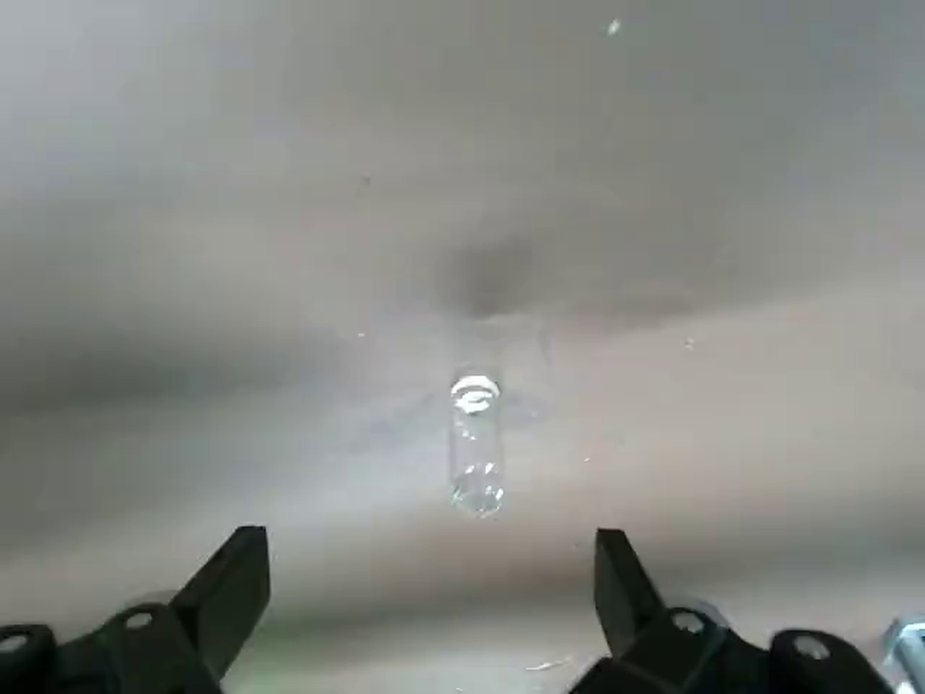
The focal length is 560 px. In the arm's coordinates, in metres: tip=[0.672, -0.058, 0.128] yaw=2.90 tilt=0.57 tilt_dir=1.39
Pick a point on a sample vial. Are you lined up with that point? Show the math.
Sample vial: pixel (476, 446)
Spot straight below the gripper: (439, 286)
Gap right in the picture ≈ 0.017 m
Gap up in the picture ≈ -0.111 m
Picture right, in the arm's axes = (cos(yaw), sin(yaw)) = (cos(2.90), sin(2.90)) = (-0.971, 0.239)
Picture up, in the arm's axes = (-sin(yaw), cos(yaw)) = (-0.239, -0.971)
Move = gap right · picture right + gap up · picture up = 0.017 · (-0.971, 0.239) + (-0.111) · (-0.239, -0.971) = (0.010, 0.112) m
New position = tip + move = (0.672, -0.058) + (0.010, 0.112) = (0.682, 0.054) m
Distance to move = √(0.010² + 0.112²) = 0.112 m
Lined up (within 0.02 m)? 0.112 ≥ 0.02, so no
